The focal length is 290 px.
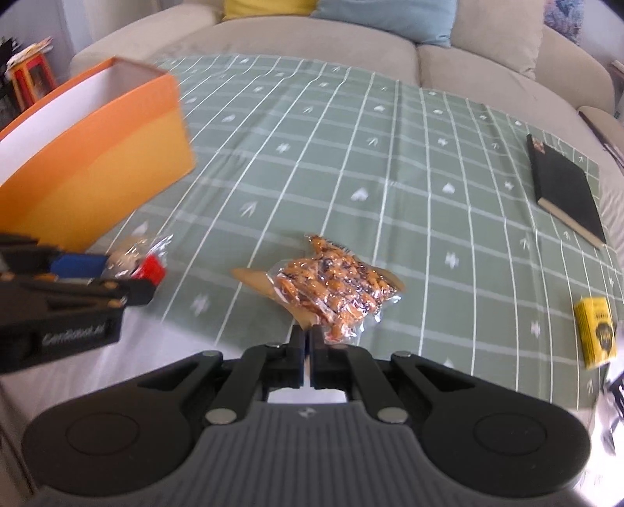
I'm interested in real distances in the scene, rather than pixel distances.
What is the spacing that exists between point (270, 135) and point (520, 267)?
1.019 feet

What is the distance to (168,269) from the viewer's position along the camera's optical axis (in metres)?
0.221

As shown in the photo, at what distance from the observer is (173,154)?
0.829ft

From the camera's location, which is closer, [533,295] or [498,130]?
[533,295]

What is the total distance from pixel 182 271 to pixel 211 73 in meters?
0.433

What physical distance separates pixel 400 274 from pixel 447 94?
43.3 cm

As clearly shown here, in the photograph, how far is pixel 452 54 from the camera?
1.905ft

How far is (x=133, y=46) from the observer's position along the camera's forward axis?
0.558m

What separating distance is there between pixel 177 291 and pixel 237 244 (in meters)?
0.063

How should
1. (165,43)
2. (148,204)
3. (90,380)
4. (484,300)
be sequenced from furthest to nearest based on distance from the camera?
(165,43) > (148,204) > (484,300) > (90,380)

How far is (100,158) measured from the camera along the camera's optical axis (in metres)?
0.191

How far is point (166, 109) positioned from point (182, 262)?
0.140m

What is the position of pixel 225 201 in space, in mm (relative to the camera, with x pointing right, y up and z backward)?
(-78, 57, -263)

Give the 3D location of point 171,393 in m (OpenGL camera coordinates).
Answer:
(-0.034, -0.032, -0.061)

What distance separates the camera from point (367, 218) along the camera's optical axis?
257mm

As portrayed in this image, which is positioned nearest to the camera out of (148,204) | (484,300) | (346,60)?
(484,300)

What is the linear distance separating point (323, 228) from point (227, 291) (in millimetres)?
96

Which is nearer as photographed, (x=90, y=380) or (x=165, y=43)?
(x=90, y=380)

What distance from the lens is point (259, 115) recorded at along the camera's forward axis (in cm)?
34.9

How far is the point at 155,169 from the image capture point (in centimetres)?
24.7

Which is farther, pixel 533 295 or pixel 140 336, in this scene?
pixel 533 295

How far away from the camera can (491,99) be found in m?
0.448

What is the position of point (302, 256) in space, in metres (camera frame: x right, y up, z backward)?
(-0.005, 0.005, -0.233)
